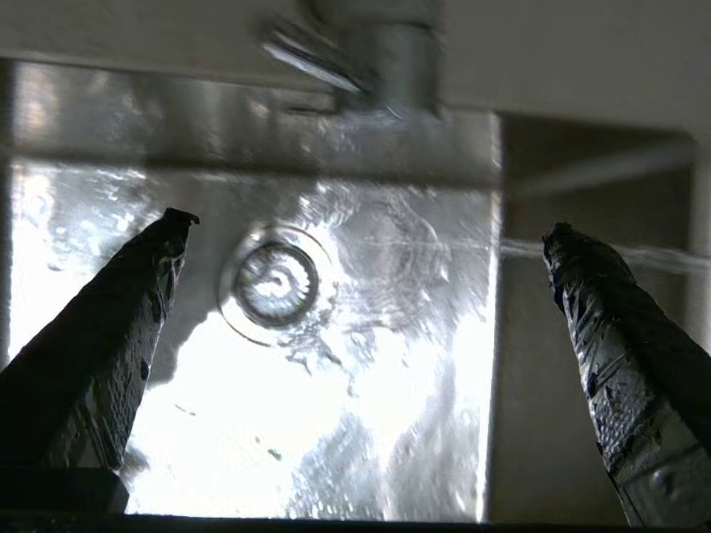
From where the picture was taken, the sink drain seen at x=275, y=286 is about forty-six centimetres away.
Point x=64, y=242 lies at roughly forty-one centimetres from the camera.
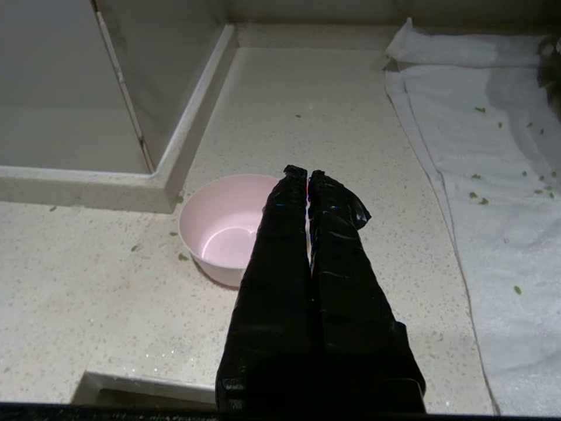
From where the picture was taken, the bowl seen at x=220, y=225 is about forty centimetres away.
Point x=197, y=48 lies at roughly fifty-one centimetres from the camera.
